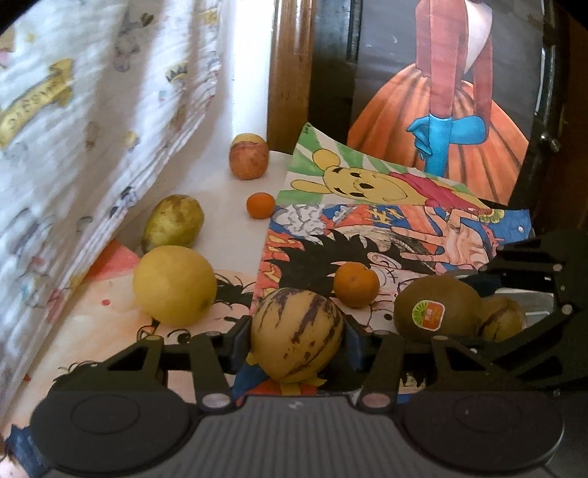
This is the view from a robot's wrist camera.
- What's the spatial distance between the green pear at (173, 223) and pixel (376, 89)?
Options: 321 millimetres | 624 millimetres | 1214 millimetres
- 624 millimetres
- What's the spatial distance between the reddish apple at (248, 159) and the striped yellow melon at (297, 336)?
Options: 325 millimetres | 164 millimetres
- 325 millimetres
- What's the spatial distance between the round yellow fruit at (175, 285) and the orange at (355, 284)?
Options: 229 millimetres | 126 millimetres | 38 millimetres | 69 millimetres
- 126 millimetres
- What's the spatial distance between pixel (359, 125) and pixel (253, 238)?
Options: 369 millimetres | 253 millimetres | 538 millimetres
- 538 millimetres
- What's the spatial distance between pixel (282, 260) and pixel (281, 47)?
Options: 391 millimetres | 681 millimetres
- 391 millimetres
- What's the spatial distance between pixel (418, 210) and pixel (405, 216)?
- 22 millimetres.
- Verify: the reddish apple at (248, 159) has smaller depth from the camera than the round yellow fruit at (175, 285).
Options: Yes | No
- No
